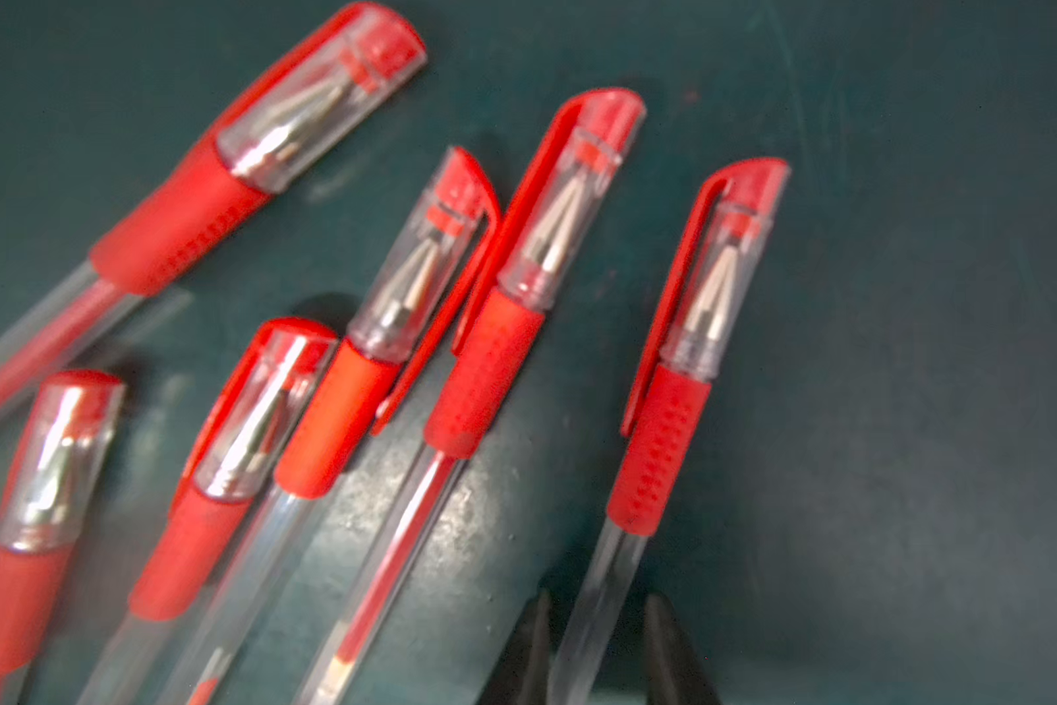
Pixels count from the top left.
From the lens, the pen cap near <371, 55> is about 72 millimeters away.
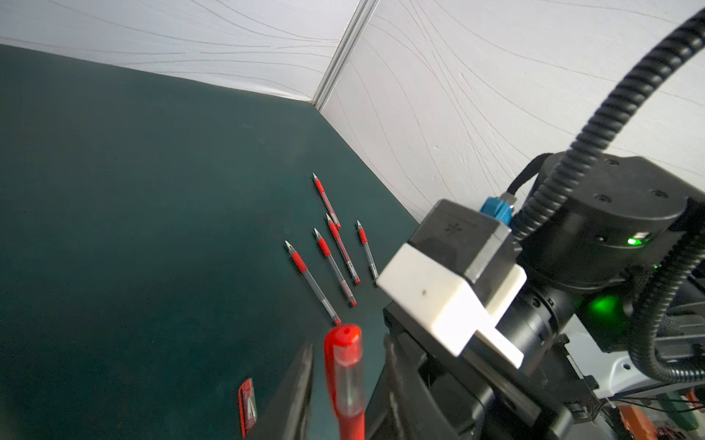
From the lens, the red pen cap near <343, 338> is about 82 millimeters away.
